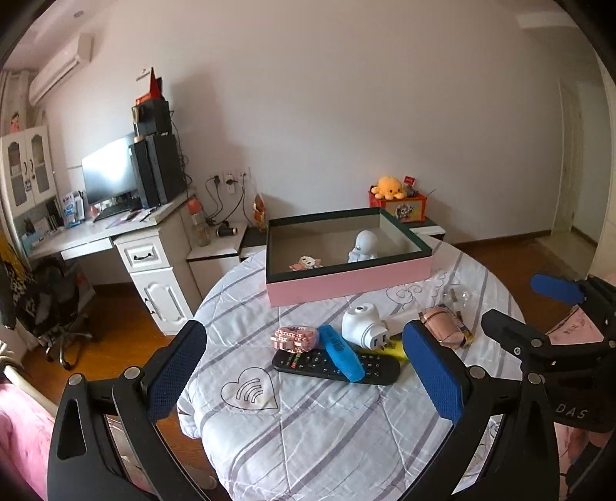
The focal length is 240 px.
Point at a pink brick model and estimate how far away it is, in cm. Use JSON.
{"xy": [292, 338], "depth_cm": 25.9}
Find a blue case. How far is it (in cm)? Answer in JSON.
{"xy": [345, 359], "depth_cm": 23.3}
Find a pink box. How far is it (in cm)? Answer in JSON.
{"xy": [326, 237], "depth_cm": 55.1}
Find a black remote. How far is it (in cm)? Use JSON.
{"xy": [381, 367], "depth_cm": 23.3}
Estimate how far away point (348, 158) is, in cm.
134.5
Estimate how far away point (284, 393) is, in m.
0.23
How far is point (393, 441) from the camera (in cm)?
16.1
